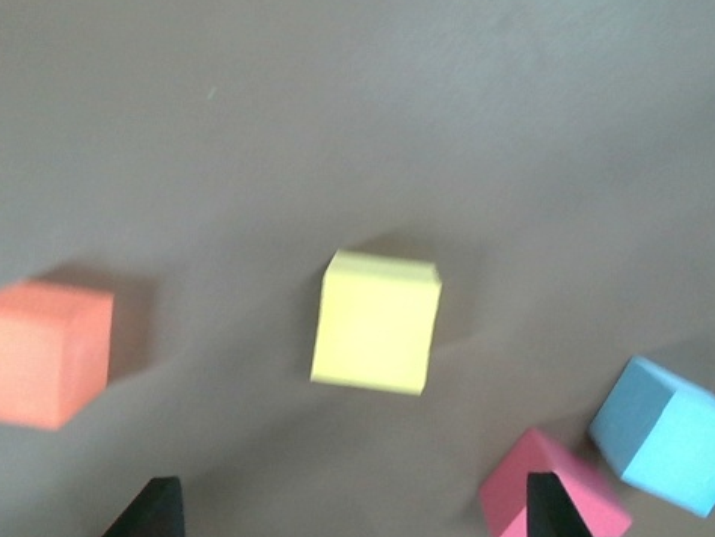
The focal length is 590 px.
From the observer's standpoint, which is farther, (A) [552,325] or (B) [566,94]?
(A) [552,325]

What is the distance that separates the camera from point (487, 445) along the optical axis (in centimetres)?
38.8

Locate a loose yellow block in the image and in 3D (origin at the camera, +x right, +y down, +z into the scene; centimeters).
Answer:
(374, 322), at (1.0, 2.9, 31.4)

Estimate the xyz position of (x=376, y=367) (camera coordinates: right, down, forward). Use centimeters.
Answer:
(1.1, 5.4, 32.0)

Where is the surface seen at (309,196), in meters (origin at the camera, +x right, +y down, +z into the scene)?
(-0.029, -0.044, 0.362)

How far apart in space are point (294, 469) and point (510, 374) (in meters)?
0.16

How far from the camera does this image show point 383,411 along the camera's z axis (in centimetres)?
38.7

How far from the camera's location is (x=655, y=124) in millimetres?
342

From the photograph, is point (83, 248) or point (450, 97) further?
point (83, 248)

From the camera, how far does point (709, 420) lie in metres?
0.32

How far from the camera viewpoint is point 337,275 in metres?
0.31

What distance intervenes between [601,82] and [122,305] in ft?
1.07

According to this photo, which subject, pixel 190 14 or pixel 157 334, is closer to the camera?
pixel 190 14

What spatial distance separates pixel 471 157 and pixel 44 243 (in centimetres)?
27.1

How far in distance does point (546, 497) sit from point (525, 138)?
26.1cm

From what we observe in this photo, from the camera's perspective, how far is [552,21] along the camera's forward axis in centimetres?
33.4

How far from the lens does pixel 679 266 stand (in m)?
0.36

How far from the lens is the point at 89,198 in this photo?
1.212ft
